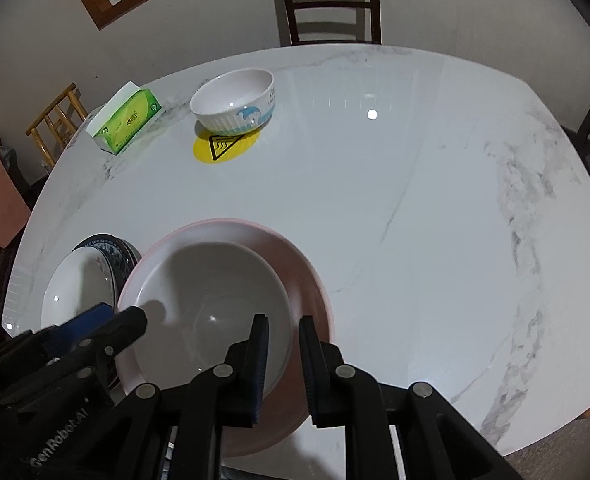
1. By how much does the camera's distance to the point at <231, 183> exceed its distance to the plain white bowl near <211, 290>? Report lengths in inches.
Along the optical axis, the point at <231, 183> is offset behind the plain white bowl near <211, 290> by 4 inches.
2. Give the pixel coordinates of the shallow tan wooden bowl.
I can't answer that: there isn't a shallow tan wooden bowl in the photo.
3. Give the pixel coordinates of the wider pink bowl.
<306, 274>
